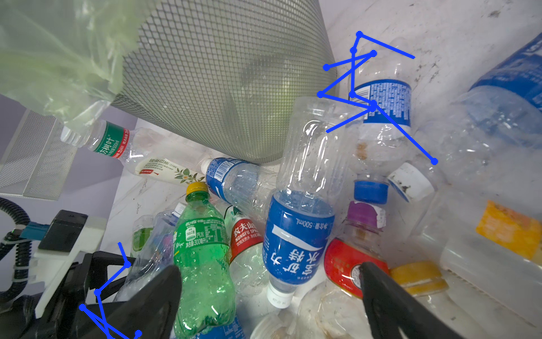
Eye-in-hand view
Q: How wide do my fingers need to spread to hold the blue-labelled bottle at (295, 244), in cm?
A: My estimate is 6.2 cm.
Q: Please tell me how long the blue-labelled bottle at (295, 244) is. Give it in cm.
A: I'd say 21.0 cm.
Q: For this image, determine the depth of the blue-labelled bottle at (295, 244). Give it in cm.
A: Approximately 17.7 cm.
